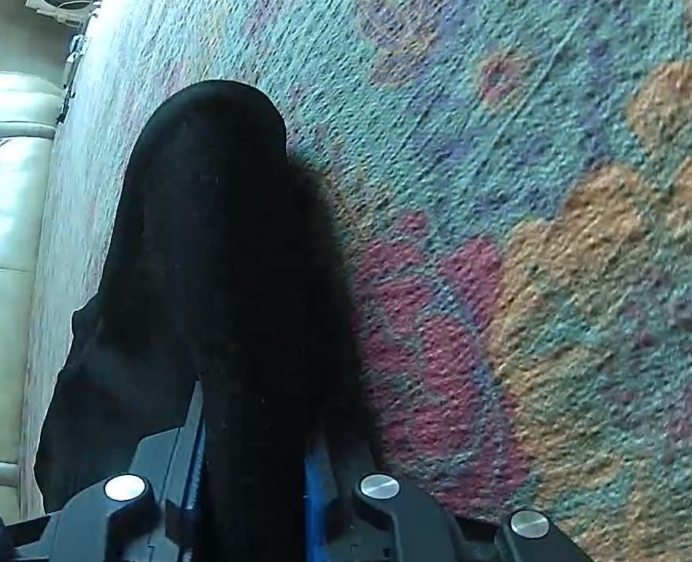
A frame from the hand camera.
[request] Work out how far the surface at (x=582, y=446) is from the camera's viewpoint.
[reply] 3 in.
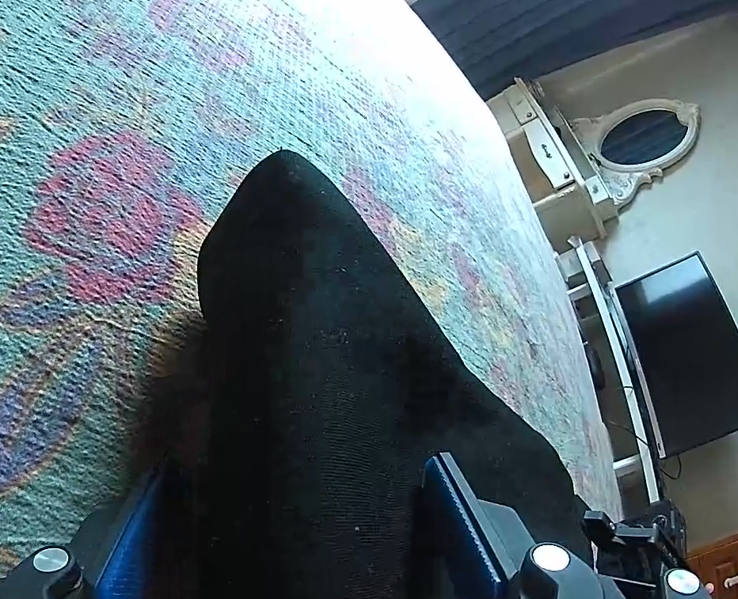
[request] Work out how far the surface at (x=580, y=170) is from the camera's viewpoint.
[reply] 108 in.
